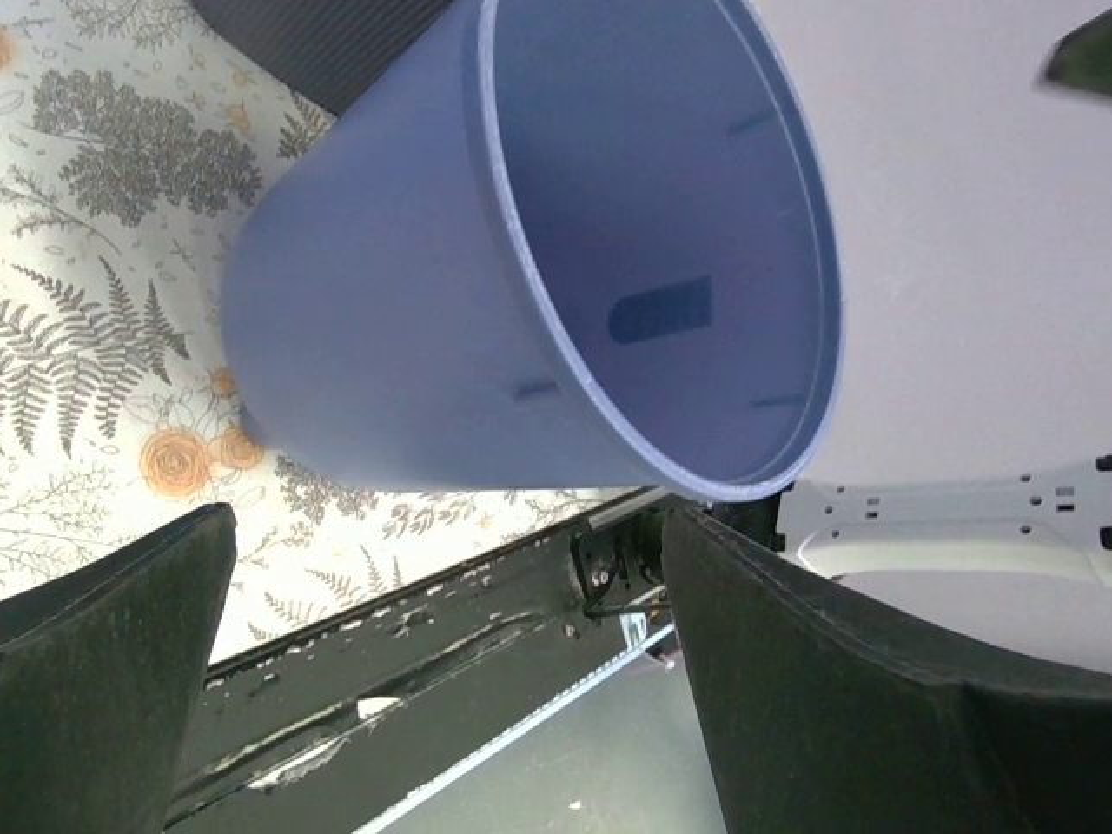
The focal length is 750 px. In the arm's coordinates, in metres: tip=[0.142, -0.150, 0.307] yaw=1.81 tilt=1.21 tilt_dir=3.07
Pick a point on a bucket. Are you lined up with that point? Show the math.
Bucket: pixel (530, 291)
Where the gripper would land if lowered straight down: (77, 562)
Gap right in the image ≈ 0.051 m
Gap up in the image ≈ 0.071 m
Image right, in the arm's axes = (cos(yaw), sin(yaw)) = (cos(1.81), sin(1.81)) = (-0.237, 0.972)
Image up, in the arm's axes = (-sin(yaw), cos(yaw)) = (-0.972, -0.237)
Move = gap right × image right + gap up × image up = 0.051 × (-0.237, 0.972) + 0.071 × (-0.972, -0.237) = (-0.081, 0.033) m
Goal = tip + move = (0.142, -0.150) + (-0.081, 0.033) = (0.061, -0.117) m
Length of the move = √((-0.081)² + 0.033²) = 0.087 m
Lined up (within 0.02 m)? 0.087 ≥ 0.02, so no
